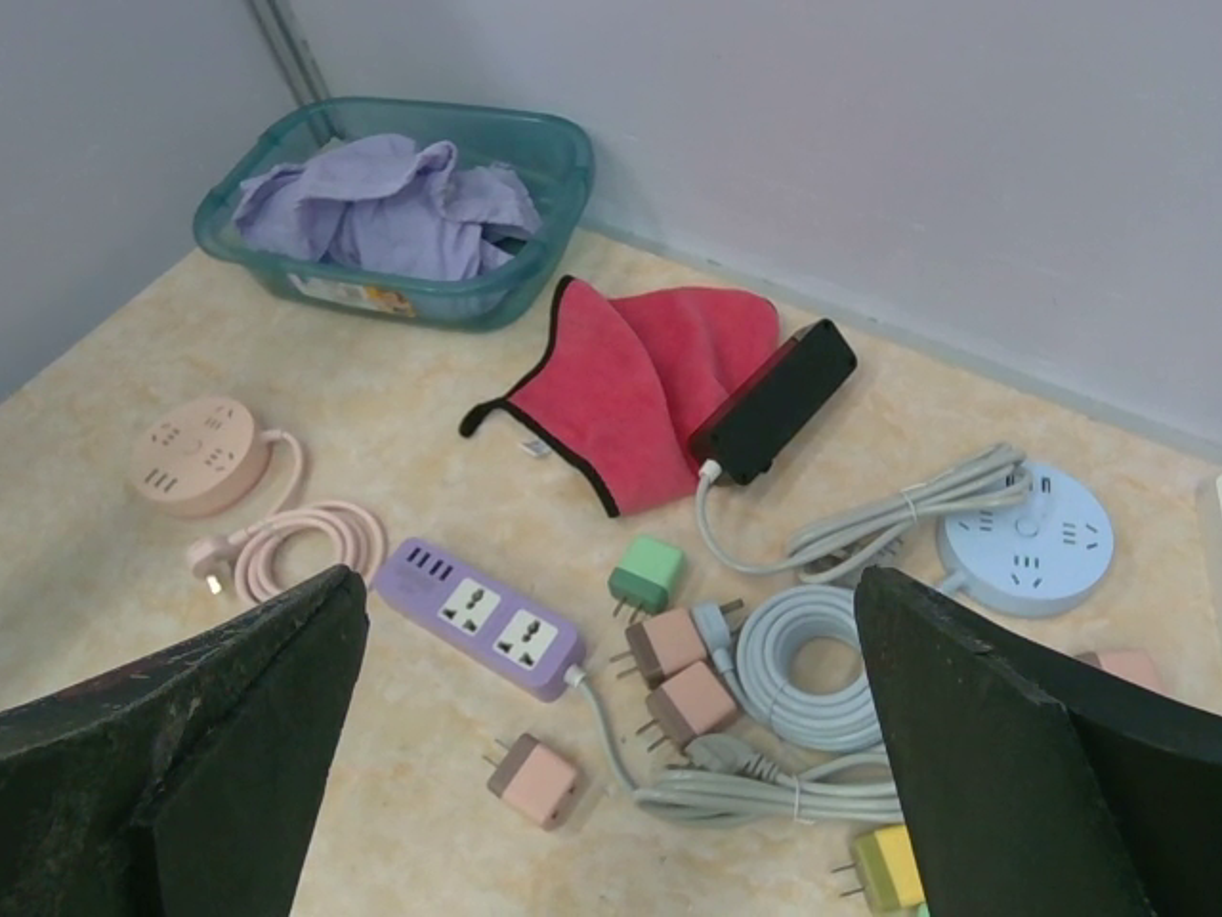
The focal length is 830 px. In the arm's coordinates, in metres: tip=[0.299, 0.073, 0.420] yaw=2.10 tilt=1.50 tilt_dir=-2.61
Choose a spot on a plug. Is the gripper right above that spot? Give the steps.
Plug: pixel (533, 782)
Where the gripper would land: (698, 914)
Gap right in the picture ≈ -0.097 m
Gap up in the picture ≈ 0.070 m
Picture right, in the arm's axes = (cos(yaw), sin(yaw)) = (cos(2.10), sin(2.10)) = (-0.505, 0.863)
Picture up, in the arm's axes = (-sin(yaw), cos(yaw)) = (-0.863, -0.505)
Move = gap right × picture right + gap up × picture up = -0.097 × (-0.505, 0.863) + 0.070 × (-0.863, -0.505) = (-0.011, -0.119) m
Goal = tip + move = (0.299, 0.073) + (-0.011, -0.119) = (0.288, -0.046) m
Distance to move = √((-0.011)² + (-0.119)²) = 0.120 m
Lined up (within 0.02 m)? 0.120 ≥ 0.02, so no
